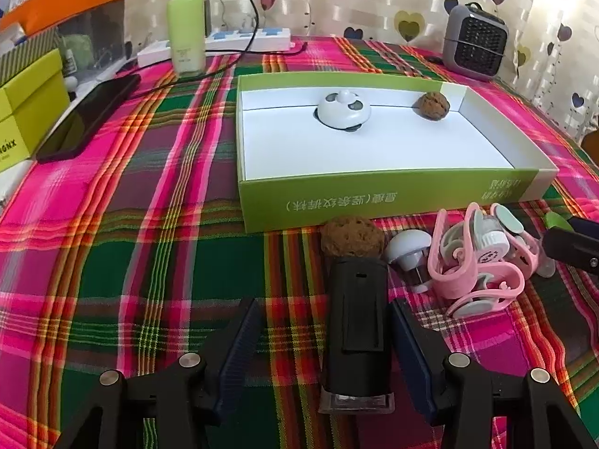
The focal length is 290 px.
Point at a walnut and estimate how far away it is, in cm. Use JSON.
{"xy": [431, 103], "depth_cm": 24.5}
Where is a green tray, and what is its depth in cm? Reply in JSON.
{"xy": [348, 200], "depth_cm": 14.6}
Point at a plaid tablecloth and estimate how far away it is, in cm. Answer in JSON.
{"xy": [137, 268], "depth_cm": 13.0}
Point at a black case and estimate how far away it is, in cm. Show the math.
Pixel: (358, 327)
Edge pixels: (326, 335), (390, 335)
Apparent span = 390 - 326 = 64 px
Physical span ≈ 2.4 cm
Depth = focal length × physical span / apparent span = 290 × 2.4 / 64 = 10.9 cm
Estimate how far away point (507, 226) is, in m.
0.146
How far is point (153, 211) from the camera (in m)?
0.156
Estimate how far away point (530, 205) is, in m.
0.195
